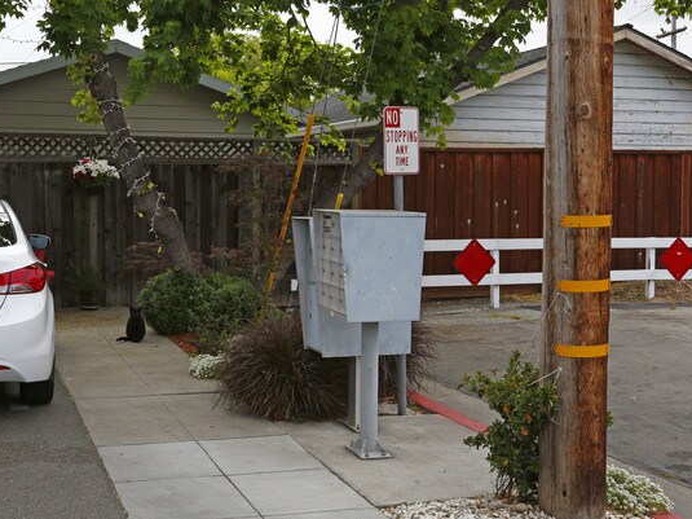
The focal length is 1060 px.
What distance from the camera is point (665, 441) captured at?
26.5 ft

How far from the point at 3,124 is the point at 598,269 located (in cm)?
1467

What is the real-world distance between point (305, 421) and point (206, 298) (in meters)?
4.34

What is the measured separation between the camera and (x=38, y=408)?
8.60m

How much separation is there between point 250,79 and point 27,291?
21.4 ft

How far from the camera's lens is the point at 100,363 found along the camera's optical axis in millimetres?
10784

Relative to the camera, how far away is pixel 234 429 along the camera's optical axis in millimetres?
8090

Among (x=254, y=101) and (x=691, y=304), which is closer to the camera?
(x=254, y=101)

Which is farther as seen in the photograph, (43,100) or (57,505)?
(43,100)

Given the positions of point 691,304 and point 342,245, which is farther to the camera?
point 691,304

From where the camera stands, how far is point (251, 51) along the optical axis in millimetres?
14756

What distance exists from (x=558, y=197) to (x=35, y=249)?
5.65 m

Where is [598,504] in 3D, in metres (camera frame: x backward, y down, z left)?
(-5.71, 1.32, -1.36)

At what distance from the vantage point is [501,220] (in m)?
17.0

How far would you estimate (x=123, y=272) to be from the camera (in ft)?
49.5

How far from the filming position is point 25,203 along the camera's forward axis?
48.1 feet

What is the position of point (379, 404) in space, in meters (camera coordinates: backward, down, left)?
(-8.98, 1.23, -0.29)

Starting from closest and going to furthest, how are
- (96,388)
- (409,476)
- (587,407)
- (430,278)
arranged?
(587,407) → (409,476) → (96,388) → (430,278)

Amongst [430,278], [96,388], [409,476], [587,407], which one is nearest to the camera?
[587,407]

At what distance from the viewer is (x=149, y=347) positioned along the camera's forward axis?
38.7ft

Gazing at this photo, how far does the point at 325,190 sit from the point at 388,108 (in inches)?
297

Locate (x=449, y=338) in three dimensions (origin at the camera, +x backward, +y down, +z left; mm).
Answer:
(-13112, 978, -1282)

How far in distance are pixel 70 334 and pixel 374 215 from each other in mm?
6685
